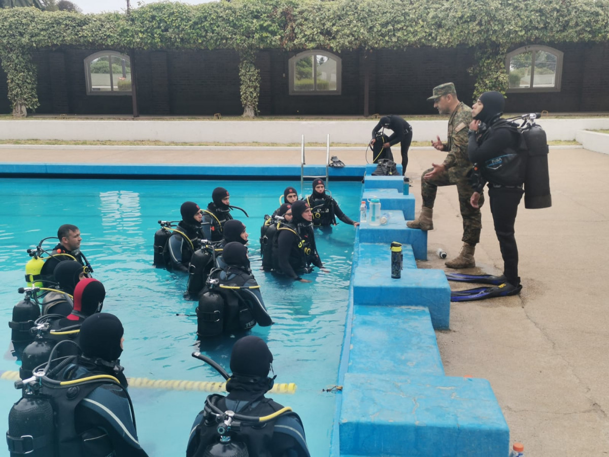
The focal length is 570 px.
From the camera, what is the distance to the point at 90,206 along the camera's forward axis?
12250 millimetres

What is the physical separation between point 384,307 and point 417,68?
19376 millimetres

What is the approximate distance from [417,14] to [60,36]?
1303 centimetres

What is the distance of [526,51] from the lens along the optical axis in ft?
69.7

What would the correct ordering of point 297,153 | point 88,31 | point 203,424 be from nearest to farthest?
point 203,424 < point 297,153 < point 88,31

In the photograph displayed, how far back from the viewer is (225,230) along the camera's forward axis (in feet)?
19.1

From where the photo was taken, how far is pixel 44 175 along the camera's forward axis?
15.0m

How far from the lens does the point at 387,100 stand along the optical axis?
22609 millimetres

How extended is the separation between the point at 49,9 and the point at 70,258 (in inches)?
1657

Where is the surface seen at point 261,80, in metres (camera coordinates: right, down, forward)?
(-1.70, -5.84, 22.66)

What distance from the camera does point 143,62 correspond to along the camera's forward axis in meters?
23.0

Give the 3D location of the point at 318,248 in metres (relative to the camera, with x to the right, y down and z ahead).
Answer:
(0.23, 0.32, 9.00)

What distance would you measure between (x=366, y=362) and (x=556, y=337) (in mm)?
1703

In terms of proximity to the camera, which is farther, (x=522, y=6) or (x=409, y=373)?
(x=522, y=6)

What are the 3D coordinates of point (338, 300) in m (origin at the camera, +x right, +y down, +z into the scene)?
(0.41, 0.85, 6.78)

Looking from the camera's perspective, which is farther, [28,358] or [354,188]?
[354,188]

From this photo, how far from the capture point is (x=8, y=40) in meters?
21.5

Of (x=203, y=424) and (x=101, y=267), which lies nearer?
(x=203, y=424)

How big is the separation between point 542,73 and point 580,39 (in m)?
2.66

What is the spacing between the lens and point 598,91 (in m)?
21.9

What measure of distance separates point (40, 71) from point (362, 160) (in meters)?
15.4

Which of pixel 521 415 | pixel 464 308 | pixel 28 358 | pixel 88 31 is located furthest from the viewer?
pixel 88 31

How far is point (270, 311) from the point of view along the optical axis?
6.47m
